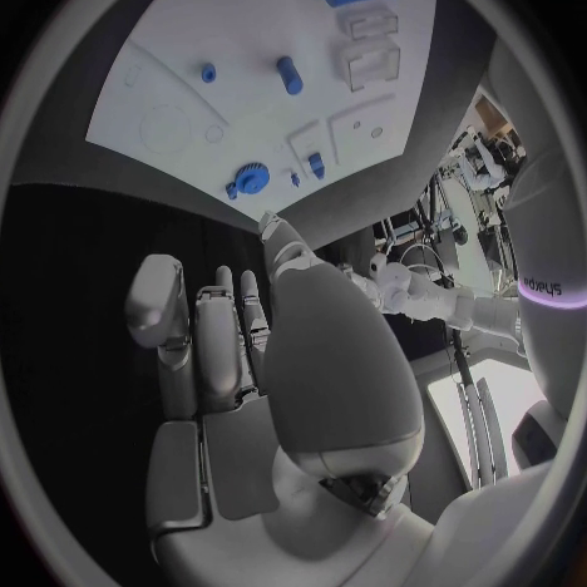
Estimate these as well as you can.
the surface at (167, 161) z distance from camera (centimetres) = 16.3
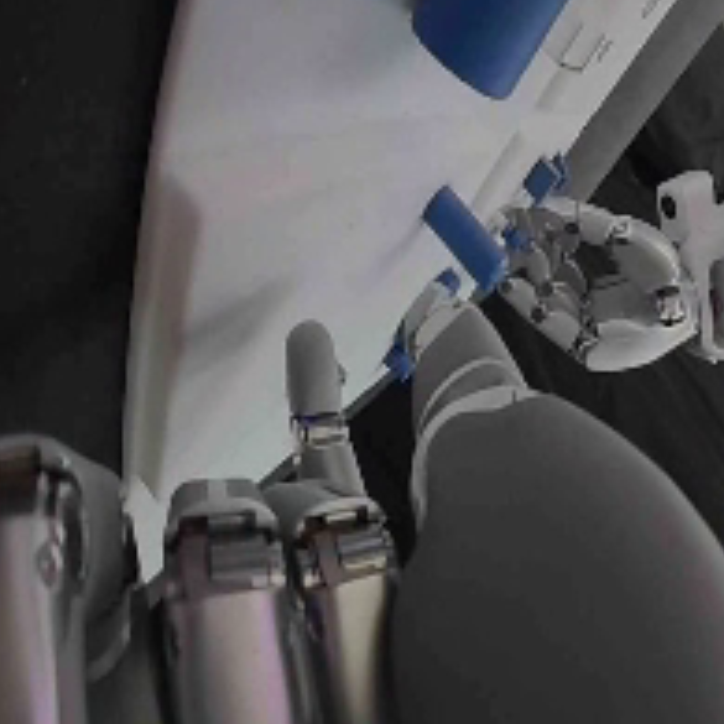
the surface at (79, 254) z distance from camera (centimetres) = 10.2
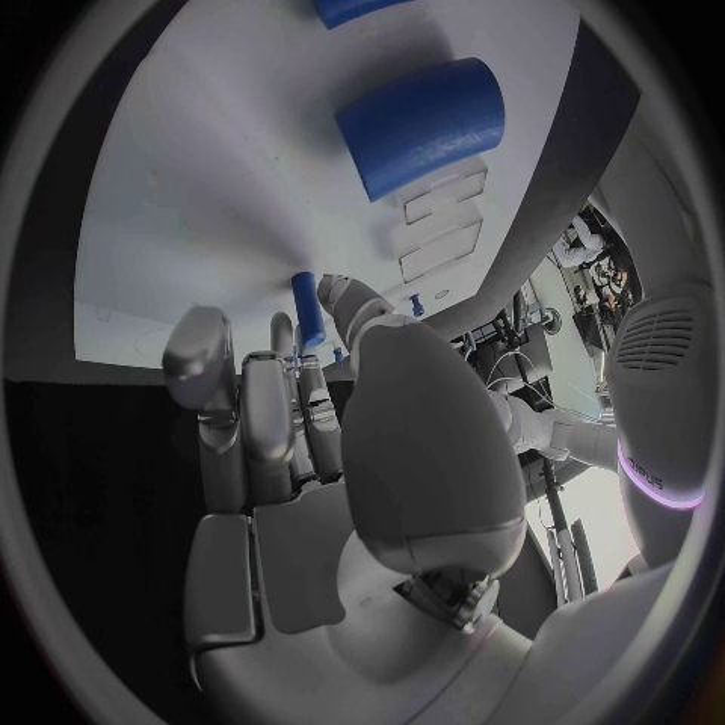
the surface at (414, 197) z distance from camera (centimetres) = 9.5
